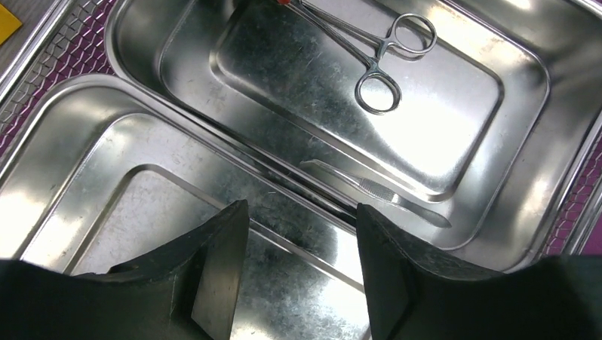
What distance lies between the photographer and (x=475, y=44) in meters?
0.208

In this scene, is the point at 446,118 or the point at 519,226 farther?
the point at 446,118

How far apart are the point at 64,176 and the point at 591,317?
0.740ft

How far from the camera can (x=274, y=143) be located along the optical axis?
0.654ft

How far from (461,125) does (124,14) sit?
0.200 metres

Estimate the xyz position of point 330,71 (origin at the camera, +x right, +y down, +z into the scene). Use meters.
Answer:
(0.019, -0.062, 0.203)

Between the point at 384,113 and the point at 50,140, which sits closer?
the point at 50,140

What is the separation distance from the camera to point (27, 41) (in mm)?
132

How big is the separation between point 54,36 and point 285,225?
142 millimetres

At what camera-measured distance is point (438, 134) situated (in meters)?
0.206

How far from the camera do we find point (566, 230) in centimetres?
14.8

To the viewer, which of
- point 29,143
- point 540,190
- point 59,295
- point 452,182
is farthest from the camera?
point 452,182

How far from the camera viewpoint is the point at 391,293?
0.086 metres

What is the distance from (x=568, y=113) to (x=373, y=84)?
11.5 centimetres

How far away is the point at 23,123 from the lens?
143 millimetres

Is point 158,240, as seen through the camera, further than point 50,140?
Yes

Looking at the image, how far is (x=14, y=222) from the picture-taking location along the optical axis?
17.4 centimetres

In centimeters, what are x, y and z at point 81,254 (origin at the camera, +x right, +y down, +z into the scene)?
(-12.7, 4.9, 18.8)

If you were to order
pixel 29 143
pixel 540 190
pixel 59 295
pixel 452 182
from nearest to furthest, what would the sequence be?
pixel 59 295
pixel 29 143
pixel 540 190
pixel 452 182

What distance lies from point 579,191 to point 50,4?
31.4 cm

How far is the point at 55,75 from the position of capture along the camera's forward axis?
144 millimetres

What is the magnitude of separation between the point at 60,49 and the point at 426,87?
19.5cm

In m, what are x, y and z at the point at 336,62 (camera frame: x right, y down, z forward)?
(0.023, -0.068, 0.204)
